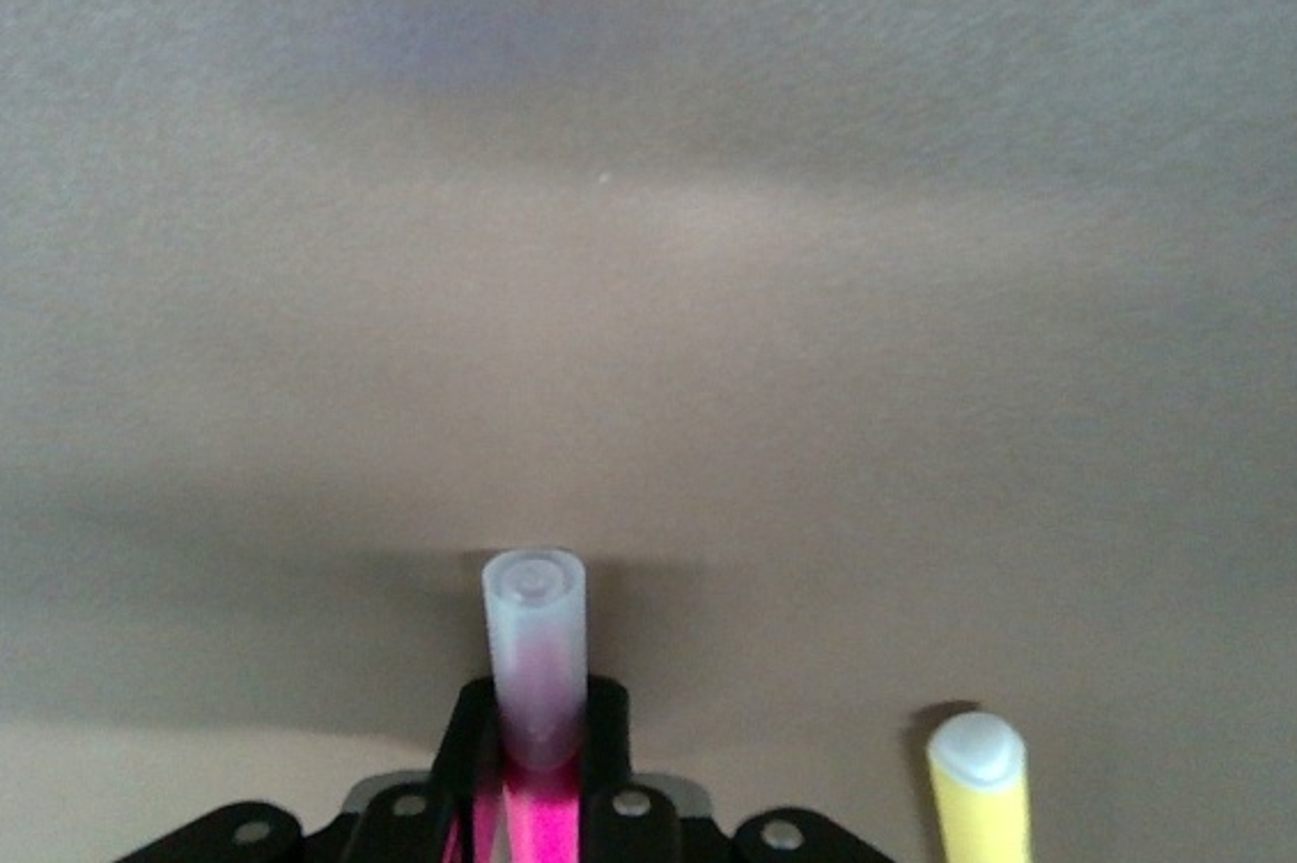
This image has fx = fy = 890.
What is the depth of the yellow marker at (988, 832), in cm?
17.0
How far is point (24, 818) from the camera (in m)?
0.176
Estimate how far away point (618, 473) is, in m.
0.133
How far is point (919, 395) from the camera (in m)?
0.126
